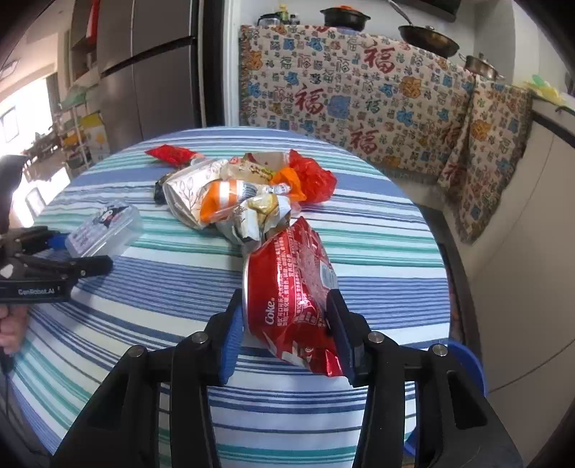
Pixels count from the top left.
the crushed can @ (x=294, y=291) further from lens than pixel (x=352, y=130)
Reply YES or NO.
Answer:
NO
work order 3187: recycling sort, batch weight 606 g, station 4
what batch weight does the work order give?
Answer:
the work order gives a batch weight of 606 g.
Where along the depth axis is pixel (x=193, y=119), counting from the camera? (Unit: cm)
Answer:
87.1 cm
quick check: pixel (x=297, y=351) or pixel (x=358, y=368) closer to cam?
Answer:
pixel (x=358, y=368)
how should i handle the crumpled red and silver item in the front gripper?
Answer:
grip it gently and watch for sharp edges
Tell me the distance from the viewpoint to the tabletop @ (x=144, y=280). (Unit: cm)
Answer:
16.8 cm
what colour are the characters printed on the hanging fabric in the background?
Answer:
red
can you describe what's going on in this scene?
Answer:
a black gripper is holding a crumpled red and silver item above a table with a striped cover, with a pile of crumpled, can-like items just behind it. another dark gripper on the left is holding a silvery item. in the background there's a patterned fabric hanging up, with some pans above it.
